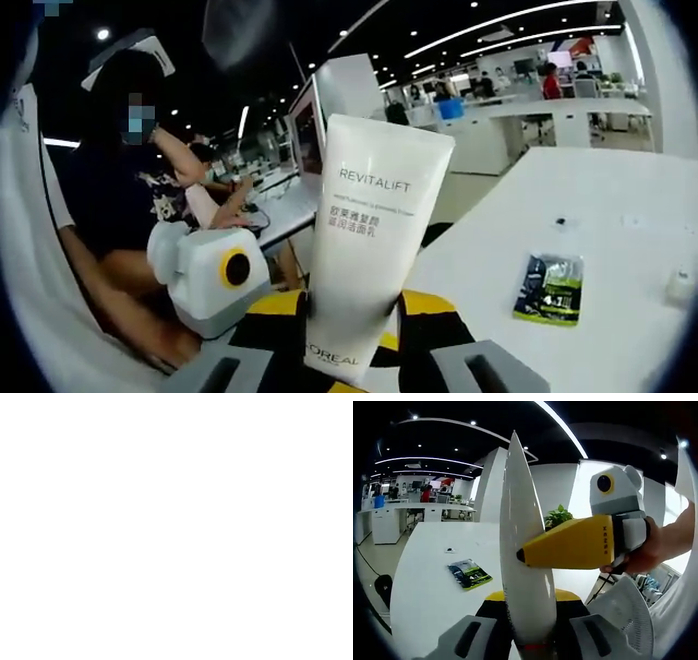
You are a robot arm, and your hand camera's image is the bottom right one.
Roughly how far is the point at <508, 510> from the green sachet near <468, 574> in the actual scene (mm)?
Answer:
Approximately 366 mm.
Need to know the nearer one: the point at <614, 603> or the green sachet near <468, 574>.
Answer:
The point at <614, 603>.
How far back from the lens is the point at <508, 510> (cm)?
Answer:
Approximately 6.6 cm.
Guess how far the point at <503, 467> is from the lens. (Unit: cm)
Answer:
Approximately 251.0 cm.
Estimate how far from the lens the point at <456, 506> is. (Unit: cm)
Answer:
Approximately 241.0 cm.
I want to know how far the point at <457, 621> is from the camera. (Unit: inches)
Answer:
Approximately 6.3 in.
